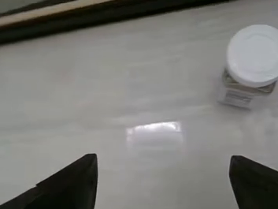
With respect to the fingers, the jar seen at column 256, row 60 is located on the right.
Moving straight along its axis, the tool tip reaches the level of the jar seen at column 256, row 60 after 91 mm.
To bring the jaws onto the jar seen at column 256, row 60 vertically in the wrist view, the gripper should travel 32 mm up.
